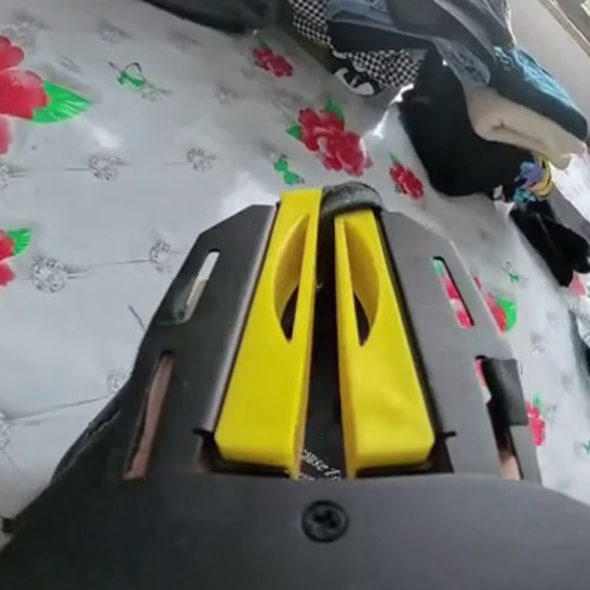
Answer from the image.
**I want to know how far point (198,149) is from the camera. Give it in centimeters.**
49.1cm

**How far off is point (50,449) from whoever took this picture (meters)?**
0.293m

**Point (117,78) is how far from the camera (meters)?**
0.459m

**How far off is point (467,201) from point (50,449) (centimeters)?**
80.7cm

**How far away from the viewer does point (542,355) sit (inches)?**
28.1in

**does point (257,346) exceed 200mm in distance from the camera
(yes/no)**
No

